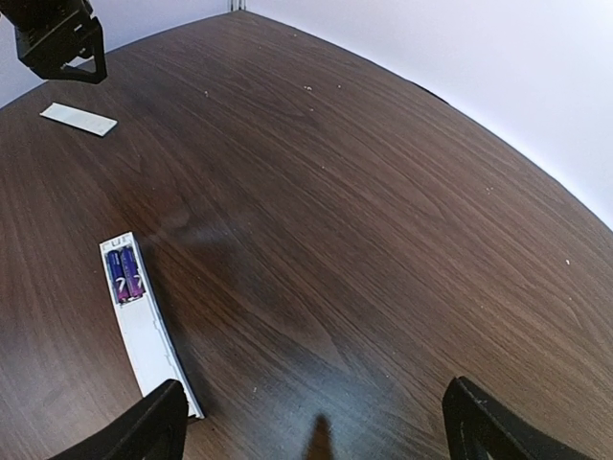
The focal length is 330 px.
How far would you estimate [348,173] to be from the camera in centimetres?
33.3

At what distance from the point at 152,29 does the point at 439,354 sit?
75.1 centimetres

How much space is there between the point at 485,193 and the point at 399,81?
24.9 centimetres

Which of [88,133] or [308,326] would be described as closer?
[308,326]

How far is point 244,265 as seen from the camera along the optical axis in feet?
0.836

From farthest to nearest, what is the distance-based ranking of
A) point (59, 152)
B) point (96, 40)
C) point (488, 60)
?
point (488, 60), point (59, 152), point (96, 40)

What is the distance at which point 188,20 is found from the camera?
23.65 inches

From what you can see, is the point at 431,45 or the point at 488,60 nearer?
the point at 488,60

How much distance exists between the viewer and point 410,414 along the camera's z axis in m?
0.200

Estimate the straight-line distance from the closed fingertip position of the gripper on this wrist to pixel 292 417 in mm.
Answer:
123

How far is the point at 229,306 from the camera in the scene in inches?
9.16

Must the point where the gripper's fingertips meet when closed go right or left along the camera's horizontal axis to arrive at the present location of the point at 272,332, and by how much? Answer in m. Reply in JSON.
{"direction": "left", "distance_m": 0.030}

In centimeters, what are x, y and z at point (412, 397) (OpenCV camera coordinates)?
(7.4, 12.4, 20.8)

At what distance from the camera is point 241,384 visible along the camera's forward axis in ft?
0.656

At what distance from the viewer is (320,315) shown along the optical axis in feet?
0.784

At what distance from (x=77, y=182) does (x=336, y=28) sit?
0.519m

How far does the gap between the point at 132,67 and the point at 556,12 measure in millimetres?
643

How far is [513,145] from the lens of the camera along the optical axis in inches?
17.14

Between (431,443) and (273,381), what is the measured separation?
0.408 feet

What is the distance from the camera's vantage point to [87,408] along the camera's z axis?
0.166 m

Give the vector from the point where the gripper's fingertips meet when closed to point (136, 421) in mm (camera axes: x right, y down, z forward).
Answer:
(-45, -6, -29)

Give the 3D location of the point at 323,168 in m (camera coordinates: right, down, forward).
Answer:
(0.012, -0.062, 0.333)

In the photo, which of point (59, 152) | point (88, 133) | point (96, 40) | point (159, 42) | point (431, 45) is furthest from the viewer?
point (159, 42)

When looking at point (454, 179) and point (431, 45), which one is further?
point (431, 45)

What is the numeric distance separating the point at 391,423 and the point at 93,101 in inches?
19.93

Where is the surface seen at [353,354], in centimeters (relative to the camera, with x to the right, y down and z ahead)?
(3.1, 9.2, 22.4)

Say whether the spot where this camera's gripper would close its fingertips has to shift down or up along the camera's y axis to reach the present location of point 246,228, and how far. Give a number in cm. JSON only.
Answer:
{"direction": "up", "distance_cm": 5.4}
